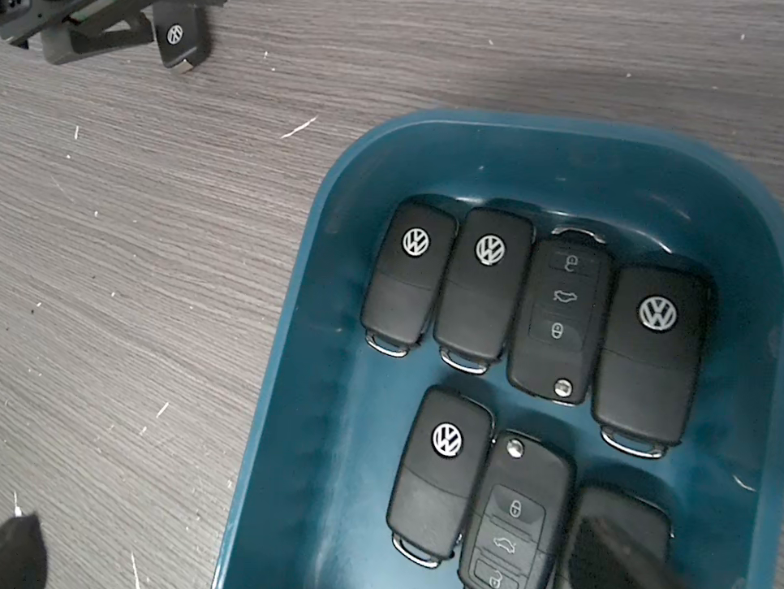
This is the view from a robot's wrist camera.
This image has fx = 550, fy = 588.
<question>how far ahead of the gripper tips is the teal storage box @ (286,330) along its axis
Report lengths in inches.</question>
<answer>4.9 in</answer>
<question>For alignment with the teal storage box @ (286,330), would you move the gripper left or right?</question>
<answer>left</answer>
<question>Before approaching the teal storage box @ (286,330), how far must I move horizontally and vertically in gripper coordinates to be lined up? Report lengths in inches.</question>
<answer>left: 0.7 in, down: 1.9 in</answer>
